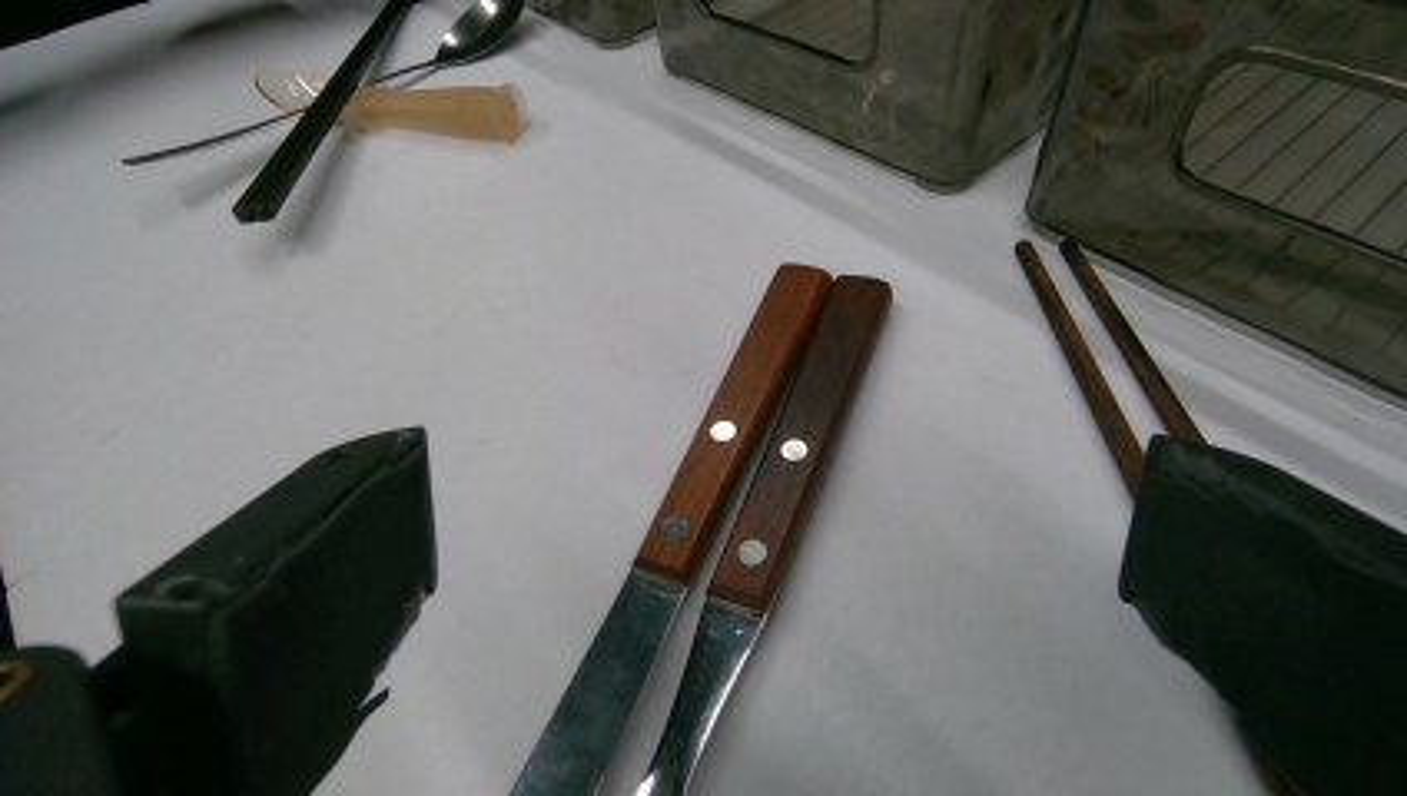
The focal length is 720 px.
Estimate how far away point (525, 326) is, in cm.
21.3
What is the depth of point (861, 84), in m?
0.226
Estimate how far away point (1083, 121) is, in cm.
18.0
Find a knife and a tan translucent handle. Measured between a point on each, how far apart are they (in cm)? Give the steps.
Knife: at (662, 568), depth ~ 14.8 cm
Tan translucent handle: at (472, 111), depth ~ 28.8 cm
Offset in the image plane ~ 17.2 cm
Depth offset = 28.8 - 14.8 = 14.0 cm
Straight-line distance = sqrt(offset in the image plane**2 + depth offset**2) = sqrt(17.2**2 + 14.0**2) = 22.2 cm
